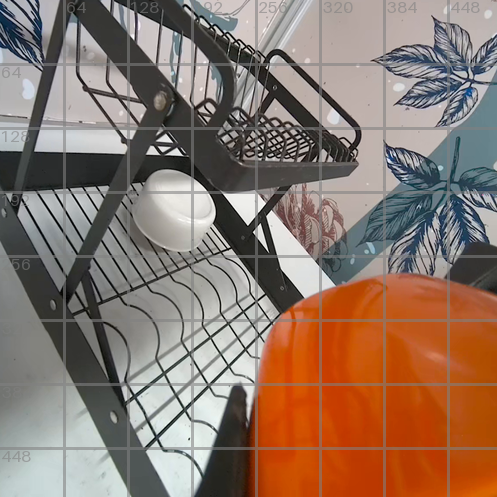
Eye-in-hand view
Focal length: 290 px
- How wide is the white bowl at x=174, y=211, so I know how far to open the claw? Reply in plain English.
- The width across the white bowl at x=174, y=211 works out to 0.097 m.
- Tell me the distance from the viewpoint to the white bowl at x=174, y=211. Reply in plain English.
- As far as I can tell, the white bowl at x=174, y=211 is 0.371 m from the camera.
